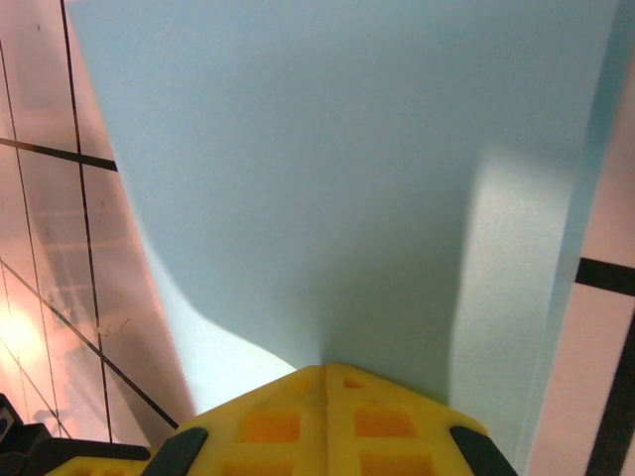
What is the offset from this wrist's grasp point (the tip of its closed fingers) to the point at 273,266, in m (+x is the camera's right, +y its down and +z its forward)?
(-0.013, -0.029, 0.002)

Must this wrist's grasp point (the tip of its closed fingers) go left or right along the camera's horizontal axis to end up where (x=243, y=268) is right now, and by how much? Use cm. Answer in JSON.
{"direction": "left", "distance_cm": 2.1}

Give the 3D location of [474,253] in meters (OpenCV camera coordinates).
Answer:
(0.026, 0.002, 0.065)

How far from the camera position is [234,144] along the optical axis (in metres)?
0.095

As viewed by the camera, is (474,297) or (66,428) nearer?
(474,297)

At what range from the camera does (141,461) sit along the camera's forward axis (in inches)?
5.80

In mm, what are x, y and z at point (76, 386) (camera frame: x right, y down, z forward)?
(-149, 89, 240)

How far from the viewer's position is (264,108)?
8.6cm

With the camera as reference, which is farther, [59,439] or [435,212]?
[59,439]

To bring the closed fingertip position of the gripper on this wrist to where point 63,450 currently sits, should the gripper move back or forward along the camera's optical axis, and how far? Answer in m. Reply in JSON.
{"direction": "forward", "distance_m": 0.050}

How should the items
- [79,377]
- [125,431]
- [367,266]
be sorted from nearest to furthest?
[367,266]
[125,431]
[79,377]

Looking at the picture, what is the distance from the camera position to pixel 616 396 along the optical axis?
57mm

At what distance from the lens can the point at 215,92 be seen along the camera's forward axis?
0.309ft

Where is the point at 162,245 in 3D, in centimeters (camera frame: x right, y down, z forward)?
(-5.1, 0.1, 12.9)

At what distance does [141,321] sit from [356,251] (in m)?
0.119

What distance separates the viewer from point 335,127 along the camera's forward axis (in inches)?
2.95

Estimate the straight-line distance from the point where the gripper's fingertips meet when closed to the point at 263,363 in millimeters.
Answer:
22

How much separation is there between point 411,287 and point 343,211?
0.064 feet

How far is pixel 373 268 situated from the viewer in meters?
0.077

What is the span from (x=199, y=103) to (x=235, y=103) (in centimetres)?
1.4

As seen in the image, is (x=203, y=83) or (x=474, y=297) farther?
(x=203, y=83)

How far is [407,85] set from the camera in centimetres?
6.4

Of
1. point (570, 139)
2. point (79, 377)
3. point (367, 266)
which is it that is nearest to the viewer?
point (570, 139)

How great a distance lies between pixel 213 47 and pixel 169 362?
0.375 ft

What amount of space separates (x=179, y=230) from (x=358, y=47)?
0.255ft

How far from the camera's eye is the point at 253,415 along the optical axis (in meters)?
0.070
